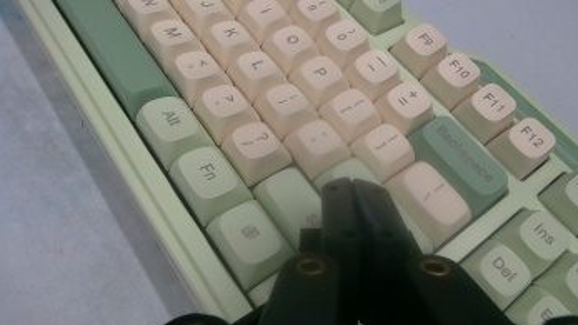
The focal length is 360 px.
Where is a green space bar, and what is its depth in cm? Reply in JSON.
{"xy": [127, 67], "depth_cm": 12.3}
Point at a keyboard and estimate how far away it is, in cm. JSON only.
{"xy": [250, 100], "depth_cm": 13.0}
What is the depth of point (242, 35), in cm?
13.8
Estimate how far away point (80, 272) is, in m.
0.116
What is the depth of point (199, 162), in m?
0.111
